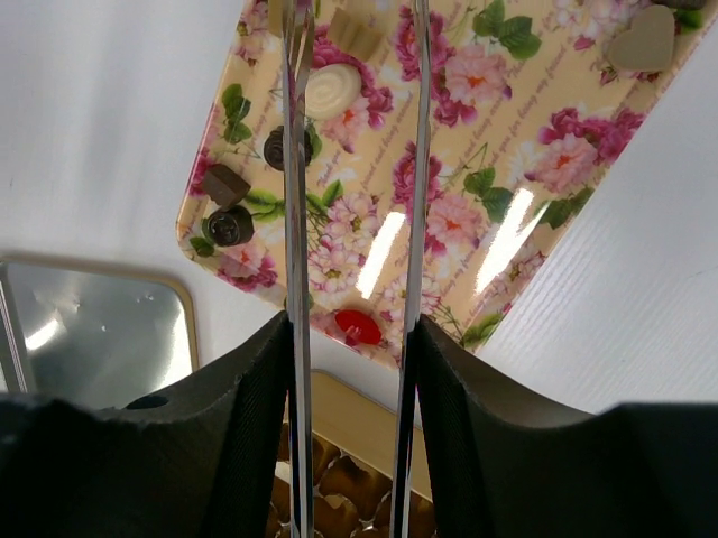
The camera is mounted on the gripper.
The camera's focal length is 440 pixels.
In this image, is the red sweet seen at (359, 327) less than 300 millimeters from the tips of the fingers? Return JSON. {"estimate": true}
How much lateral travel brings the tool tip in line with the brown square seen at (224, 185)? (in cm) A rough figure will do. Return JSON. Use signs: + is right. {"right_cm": -8}
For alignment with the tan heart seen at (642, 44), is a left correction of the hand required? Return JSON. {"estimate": false}
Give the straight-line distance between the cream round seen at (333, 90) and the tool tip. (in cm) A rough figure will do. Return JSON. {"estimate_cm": 15}
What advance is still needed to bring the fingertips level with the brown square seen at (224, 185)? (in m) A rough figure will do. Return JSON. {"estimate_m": 0.13}
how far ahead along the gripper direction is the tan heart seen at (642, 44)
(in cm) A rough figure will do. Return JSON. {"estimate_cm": 13}
